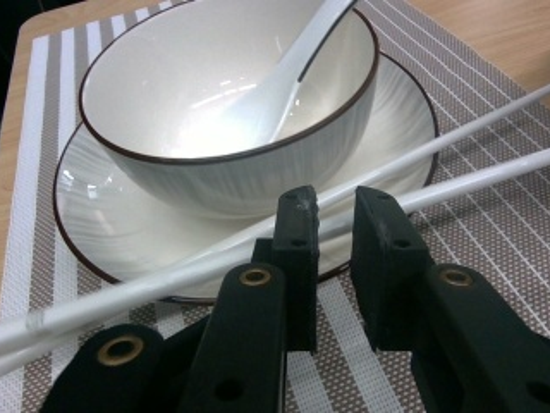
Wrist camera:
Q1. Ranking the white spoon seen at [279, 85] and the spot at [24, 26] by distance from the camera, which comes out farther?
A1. The spot at [24, 26].

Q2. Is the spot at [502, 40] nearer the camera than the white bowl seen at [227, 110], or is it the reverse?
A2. The white bowl seen at [227, 110].

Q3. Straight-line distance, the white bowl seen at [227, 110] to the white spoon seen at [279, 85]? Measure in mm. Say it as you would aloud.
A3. Thirty-five millimetres.

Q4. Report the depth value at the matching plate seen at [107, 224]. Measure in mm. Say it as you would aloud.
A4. One hundred seventy-four millimetres.

